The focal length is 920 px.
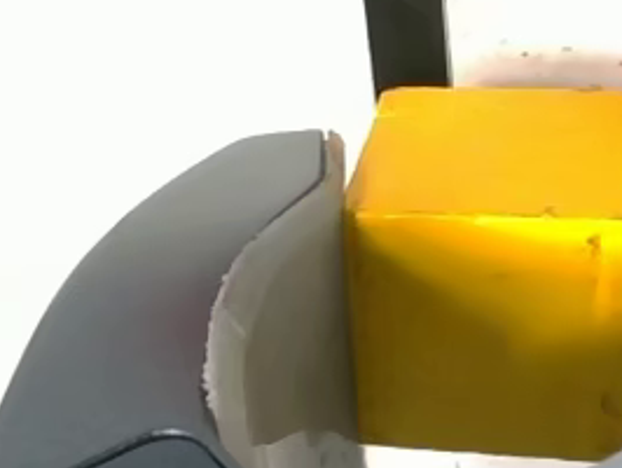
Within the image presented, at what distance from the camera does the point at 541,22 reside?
186 mm

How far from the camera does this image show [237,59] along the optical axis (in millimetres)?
213

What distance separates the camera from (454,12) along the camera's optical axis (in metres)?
0.190

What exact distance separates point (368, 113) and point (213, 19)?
0.041m

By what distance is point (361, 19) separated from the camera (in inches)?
7.79

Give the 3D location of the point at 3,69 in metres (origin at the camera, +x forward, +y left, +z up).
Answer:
(0.236, 0.078, 0.042)

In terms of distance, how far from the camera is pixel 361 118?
21.2 centimetres

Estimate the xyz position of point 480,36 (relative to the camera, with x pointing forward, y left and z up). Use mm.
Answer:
(191, -36, 42)

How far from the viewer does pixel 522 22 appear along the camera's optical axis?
0.187m

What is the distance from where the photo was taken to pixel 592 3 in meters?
0.180

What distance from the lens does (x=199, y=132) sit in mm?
227

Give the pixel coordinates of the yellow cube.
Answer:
(501,263)
